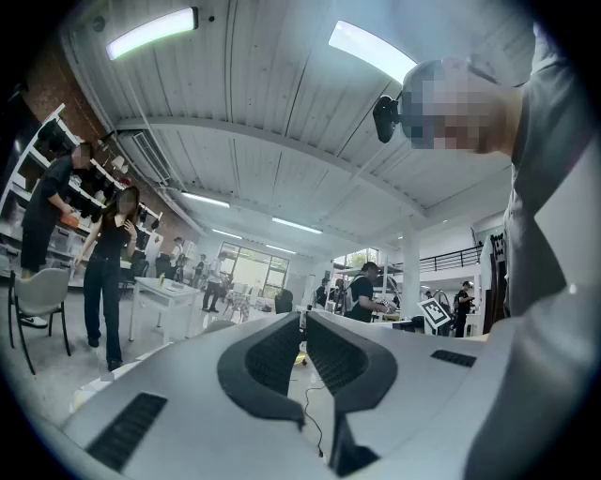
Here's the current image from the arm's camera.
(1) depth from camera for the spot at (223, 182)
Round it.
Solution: Around 2.7 meters
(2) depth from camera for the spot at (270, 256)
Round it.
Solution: Around 4.3 meters
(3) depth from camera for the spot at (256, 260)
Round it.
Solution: Around 4.2 meters
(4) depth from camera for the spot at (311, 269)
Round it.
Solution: Around 4.5 meters
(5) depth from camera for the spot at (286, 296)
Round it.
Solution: Around 2.1 meters
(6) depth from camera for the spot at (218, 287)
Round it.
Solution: Around 3.4 meters
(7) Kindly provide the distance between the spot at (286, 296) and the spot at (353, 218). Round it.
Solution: Around 2.2 meters
